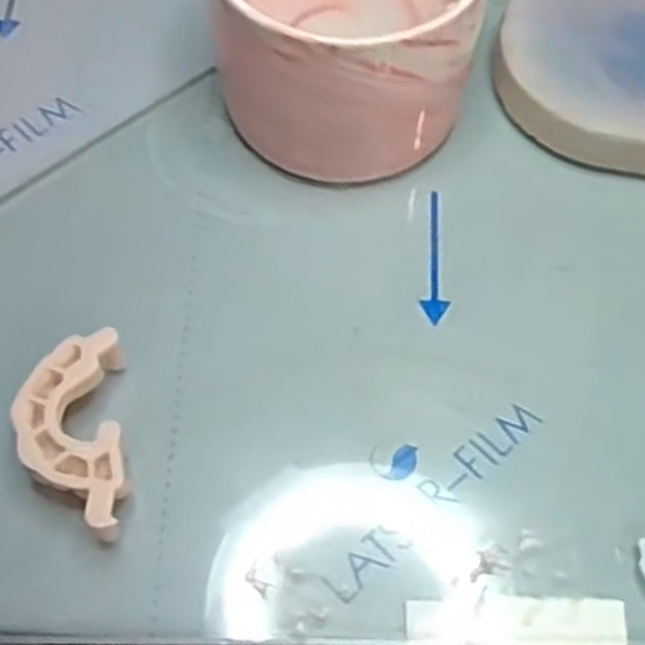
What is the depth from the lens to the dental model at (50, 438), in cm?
24.6
